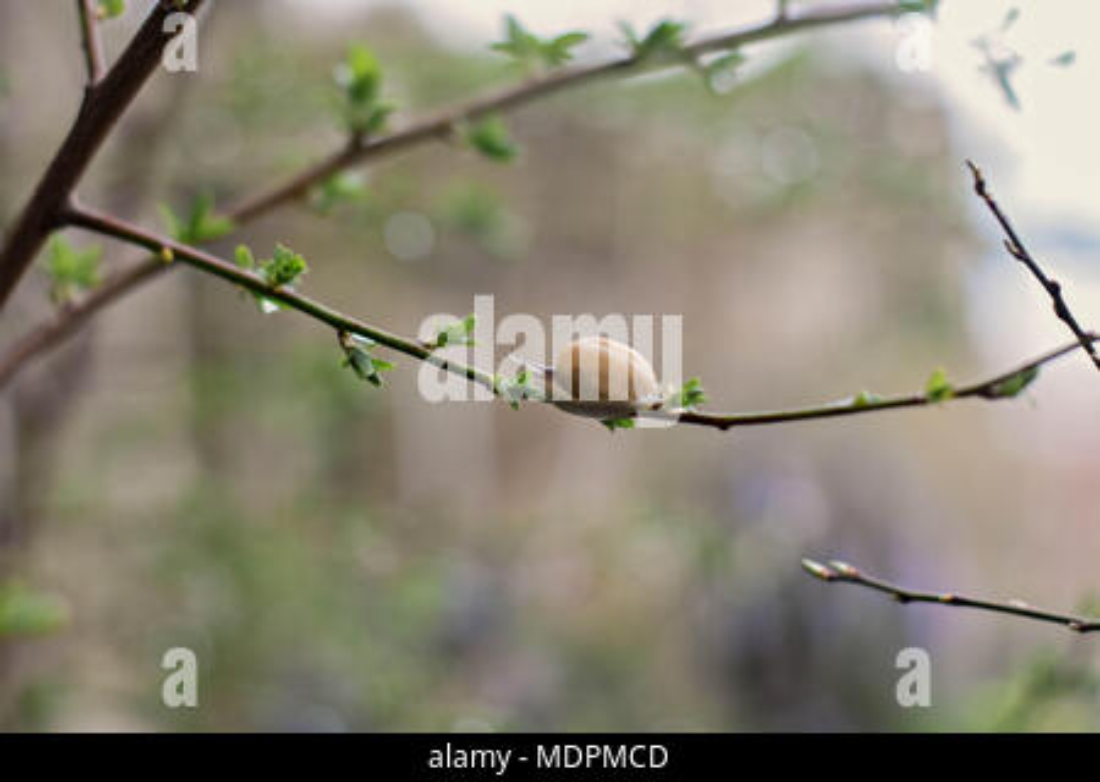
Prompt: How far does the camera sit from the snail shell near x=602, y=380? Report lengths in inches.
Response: 10.4

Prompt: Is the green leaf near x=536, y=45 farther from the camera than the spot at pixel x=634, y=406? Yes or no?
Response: Yes.

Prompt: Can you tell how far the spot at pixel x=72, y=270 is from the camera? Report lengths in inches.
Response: 14.0

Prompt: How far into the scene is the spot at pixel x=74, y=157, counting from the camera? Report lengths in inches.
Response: 11.3

